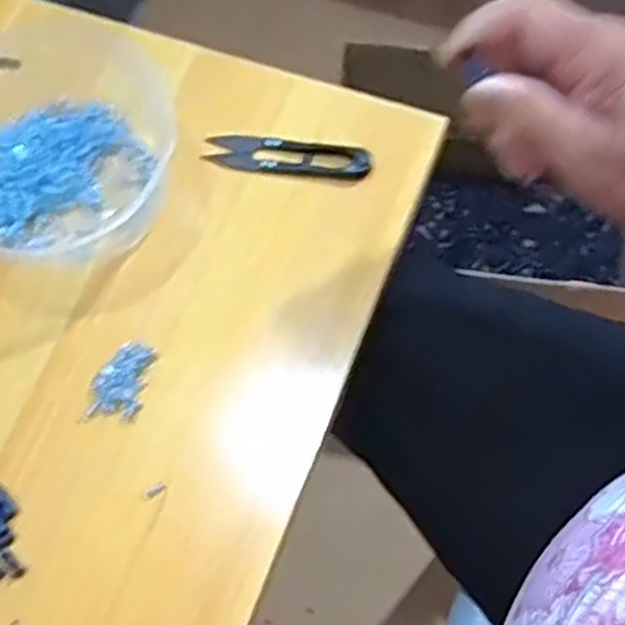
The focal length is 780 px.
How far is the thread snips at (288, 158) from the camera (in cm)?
47.5
